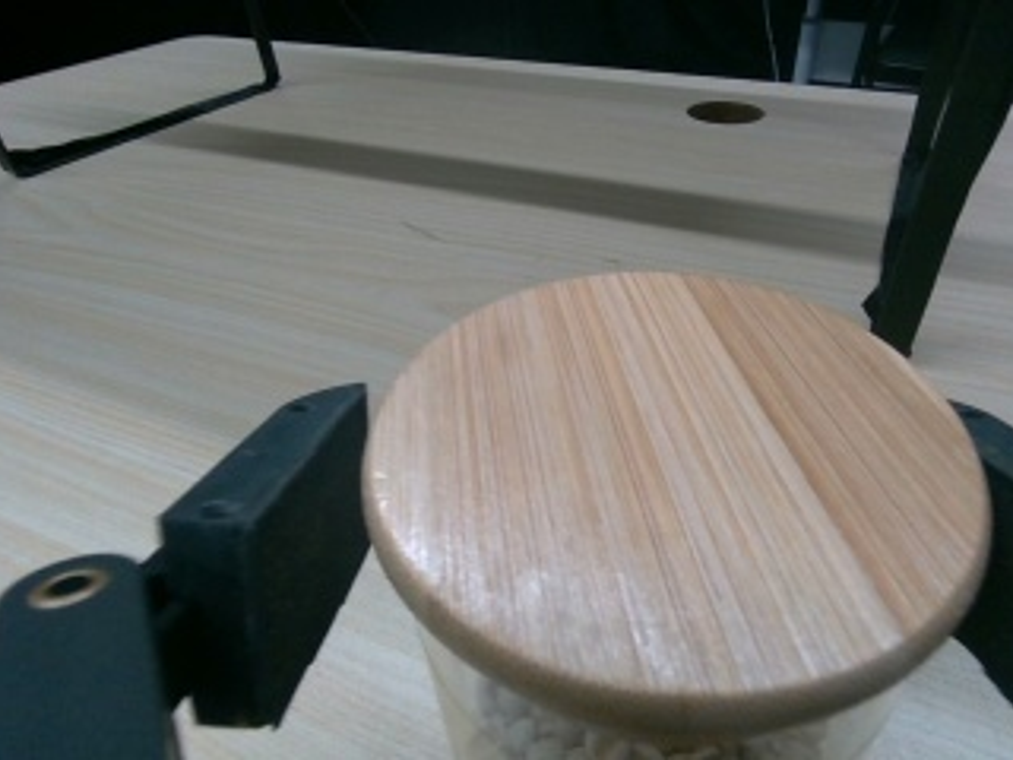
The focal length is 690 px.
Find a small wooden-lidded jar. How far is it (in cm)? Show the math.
Pixel: (679, 501)
Edges: (368, 516), (986, 516)
Apparent size = 986 - 368 = 618 px
True size ≈ 5.4 cm
Distance from the camera = focal length * true size / apparent size = 690 * 5.4 / 618 = 6.0 cm
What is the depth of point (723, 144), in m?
0.396
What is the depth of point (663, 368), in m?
0.075
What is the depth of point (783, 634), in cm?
5.0
